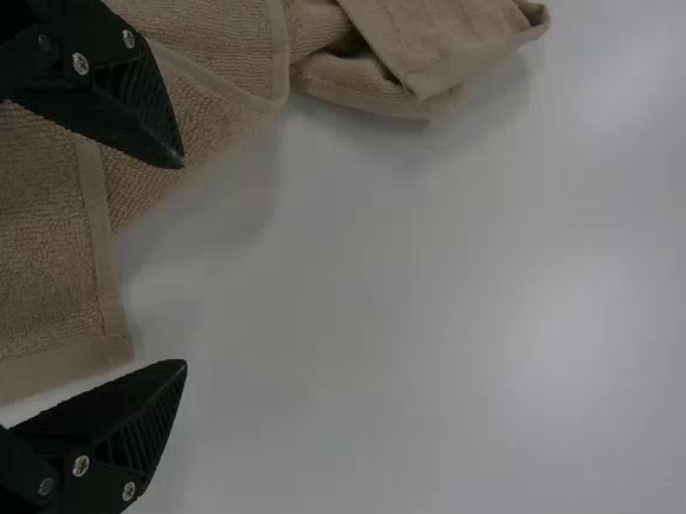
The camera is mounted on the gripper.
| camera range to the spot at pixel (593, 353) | 29.2 cm |
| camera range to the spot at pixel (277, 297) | 23.8 cm |
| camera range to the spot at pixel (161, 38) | 23.4 cm |
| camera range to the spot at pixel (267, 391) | 22.0 cm |
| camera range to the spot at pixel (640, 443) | 27.9 cm |
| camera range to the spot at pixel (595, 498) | 25.6 cm |
